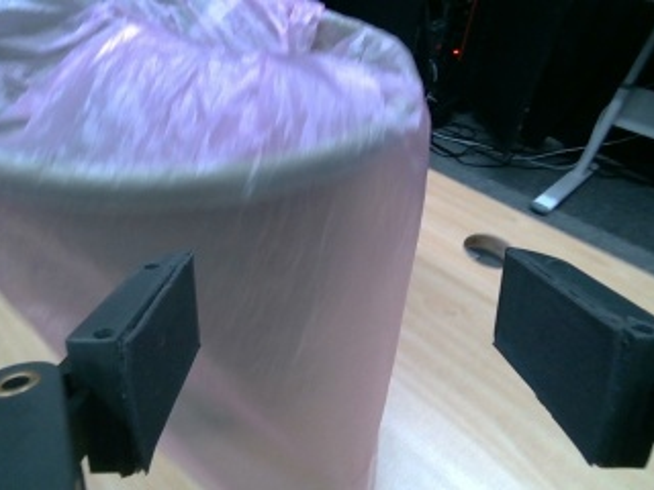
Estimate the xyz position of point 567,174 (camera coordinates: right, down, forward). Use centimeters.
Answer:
(95.8, -28.2, 180.6)

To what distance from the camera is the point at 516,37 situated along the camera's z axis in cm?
161.9

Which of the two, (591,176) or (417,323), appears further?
(591,176)

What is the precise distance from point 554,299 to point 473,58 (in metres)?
2.12

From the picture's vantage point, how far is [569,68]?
1590mm

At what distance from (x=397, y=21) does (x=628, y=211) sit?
1116mm

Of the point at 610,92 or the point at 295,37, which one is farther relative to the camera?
the point at 610,92

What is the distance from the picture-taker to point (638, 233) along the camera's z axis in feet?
5.28

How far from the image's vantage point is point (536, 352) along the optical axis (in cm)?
8.7

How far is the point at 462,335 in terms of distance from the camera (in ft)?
1.13

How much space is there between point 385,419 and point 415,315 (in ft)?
0.31

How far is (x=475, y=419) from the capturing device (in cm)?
29.2

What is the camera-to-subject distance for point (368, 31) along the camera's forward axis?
23.8 cm

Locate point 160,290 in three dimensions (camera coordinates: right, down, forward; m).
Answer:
(-0.030, 0.008, 0.078)

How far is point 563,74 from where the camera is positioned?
1.60m

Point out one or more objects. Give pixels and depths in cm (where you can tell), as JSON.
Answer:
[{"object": "tabletop", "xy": [487, 248], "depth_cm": 43.5}, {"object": "bag", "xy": [215, 205]}]

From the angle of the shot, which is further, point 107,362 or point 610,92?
point 610,92

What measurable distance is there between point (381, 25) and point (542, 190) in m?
0.88
